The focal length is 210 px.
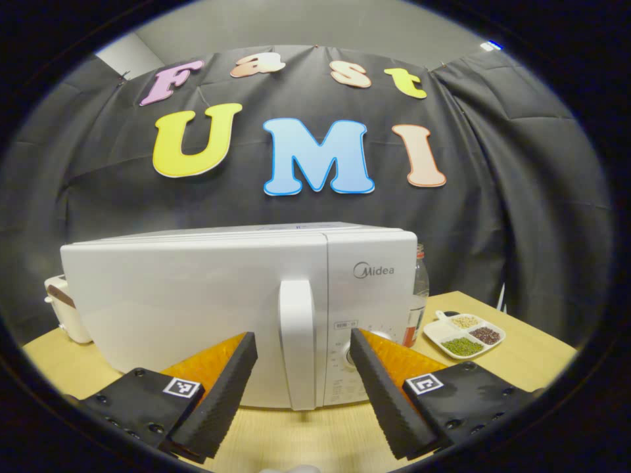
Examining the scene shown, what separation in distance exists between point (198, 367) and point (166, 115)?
3.186 feet

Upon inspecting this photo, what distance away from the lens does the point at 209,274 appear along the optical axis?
15.0 centimetres

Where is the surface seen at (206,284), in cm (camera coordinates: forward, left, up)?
(15.0, 8.8, -4.5)

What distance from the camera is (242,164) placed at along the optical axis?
62.1cm

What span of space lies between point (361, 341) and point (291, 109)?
0.84m

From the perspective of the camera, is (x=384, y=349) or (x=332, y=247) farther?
(x=332, y=247)

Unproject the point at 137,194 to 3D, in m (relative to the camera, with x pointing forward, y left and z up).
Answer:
(0.526, 0.621, 0.175)

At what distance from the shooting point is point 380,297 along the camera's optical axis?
0.17m

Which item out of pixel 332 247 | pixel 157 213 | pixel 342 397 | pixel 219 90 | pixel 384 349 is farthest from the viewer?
pixel 219 90

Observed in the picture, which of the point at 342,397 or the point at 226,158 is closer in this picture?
the point at 342,397

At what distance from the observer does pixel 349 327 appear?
0.17 metres

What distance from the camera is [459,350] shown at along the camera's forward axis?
0.29 meters

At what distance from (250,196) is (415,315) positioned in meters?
0.57

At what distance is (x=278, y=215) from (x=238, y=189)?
0.16 m

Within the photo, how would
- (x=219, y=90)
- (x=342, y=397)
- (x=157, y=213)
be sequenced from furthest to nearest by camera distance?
(x=219, y=90) > (x=157, y=213) > (x=342, y=397)

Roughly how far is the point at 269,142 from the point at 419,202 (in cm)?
58.7

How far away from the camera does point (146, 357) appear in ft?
0.48

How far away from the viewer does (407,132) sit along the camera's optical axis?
720 millimetres

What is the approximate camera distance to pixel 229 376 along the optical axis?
7.8cm

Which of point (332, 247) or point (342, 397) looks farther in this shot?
point (342, 397)

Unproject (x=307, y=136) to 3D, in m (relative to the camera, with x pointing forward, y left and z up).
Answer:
(0.661, 0.023, 0.396)

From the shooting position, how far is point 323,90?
27.18 inches

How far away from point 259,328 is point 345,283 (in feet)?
0.28
